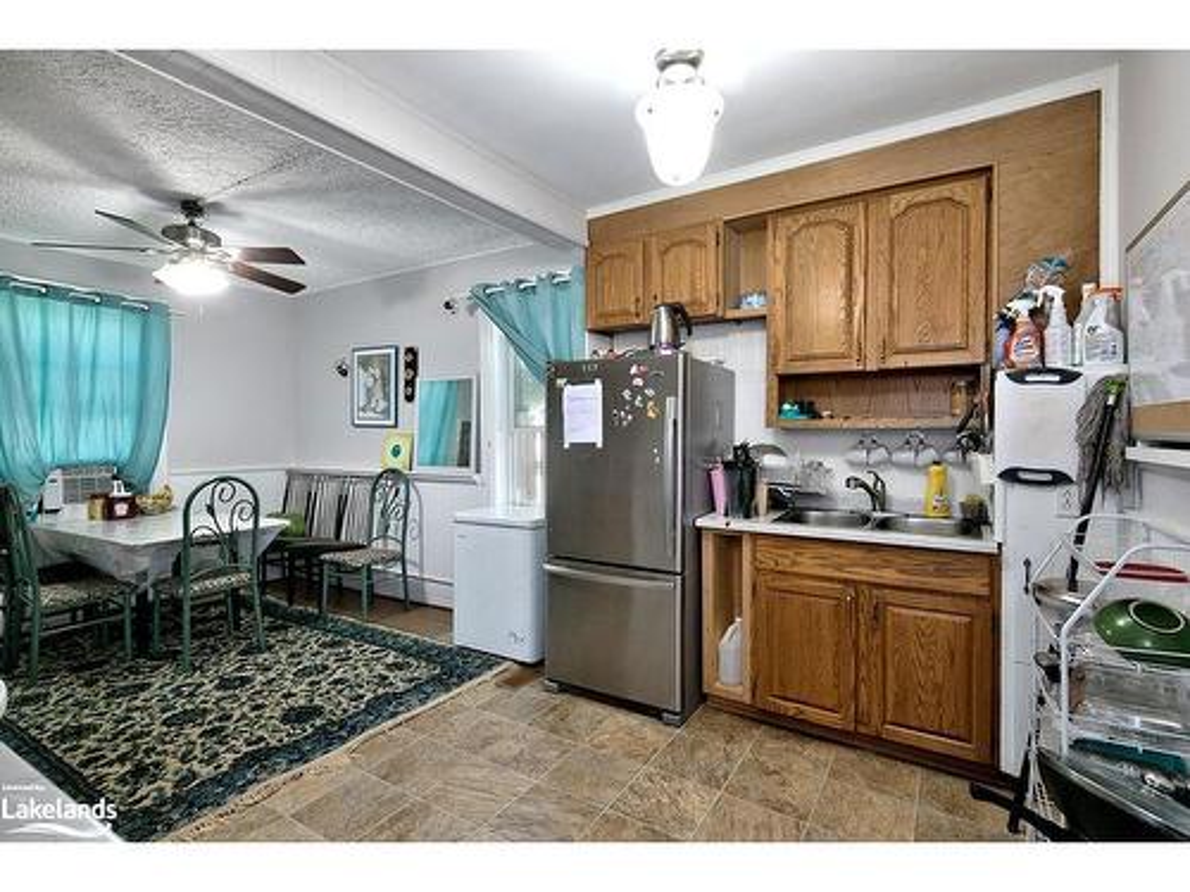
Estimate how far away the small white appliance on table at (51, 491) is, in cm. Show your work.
Edge pixels: (53, 469), (53, 513)
True span ≈ 27.8 cm
Span in pixels = 513 - 469 = 44 px
Focal length ≈ 570 px
Depth = focal length · true span / span in pixels = 570 · 27.8 / 44 = 360.1 cm
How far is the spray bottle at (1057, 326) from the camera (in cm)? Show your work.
Edge pixels: (1056, 284), (1059, 367)
True span ≈ 27.7 cm
Span in pixels = √((1059 - 1056)² + (367 - 284)²) = 83 px
Depth = focal length · true span / span in pixels = 570 · 27.7 / 83 = 190.2 cm
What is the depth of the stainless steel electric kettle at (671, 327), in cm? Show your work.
Edge pixels: (670, 302), (670, 351)
True span ≈ 23.9 cm
Span in pixels = 351 - 302 = 49 px
Depth = focal length · true span / span in pixels = 570 · 23.9 / 49 = 278.0 cm
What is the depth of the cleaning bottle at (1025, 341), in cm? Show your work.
Edge pixels: (1032, 307), (1029, 368)
True span ≈ 21.0 cm
Span in pixels = √((1032 - 1029)² + (368 - 307)²) = 61 px
Depth = focal length · true span / span in pixels = 570 · 21.0 / 61 = 196.2 cm
